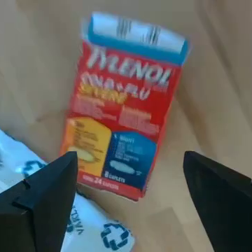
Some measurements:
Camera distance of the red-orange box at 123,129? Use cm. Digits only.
18.2
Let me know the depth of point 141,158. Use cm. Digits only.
18.4
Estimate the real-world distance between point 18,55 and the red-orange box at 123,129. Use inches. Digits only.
4.7
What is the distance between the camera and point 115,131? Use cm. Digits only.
18.3
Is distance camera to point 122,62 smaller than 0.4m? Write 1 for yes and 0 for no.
1
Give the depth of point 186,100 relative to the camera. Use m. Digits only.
0.192
